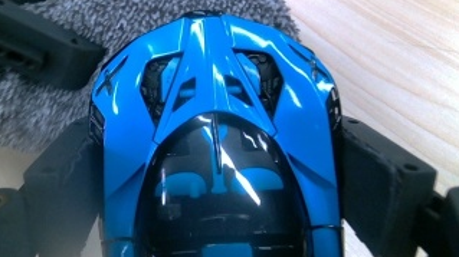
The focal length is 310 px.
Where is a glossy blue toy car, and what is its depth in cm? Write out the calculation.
Location: (215, 117)
Endpoints: (104, 150), (333, 146)
Size in the image = sqrt((333 - 104)**2 + (150 - 146)**2) = 229 px
Physical size ~ 5.1 cm
Depth = focal length * physical size / size in the image = 310 * 5.1 / 229 = 6.9 cm
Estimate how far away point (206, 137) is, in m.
0.07
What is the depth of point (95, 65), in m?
0.12
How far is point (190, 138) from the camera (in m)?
0.07
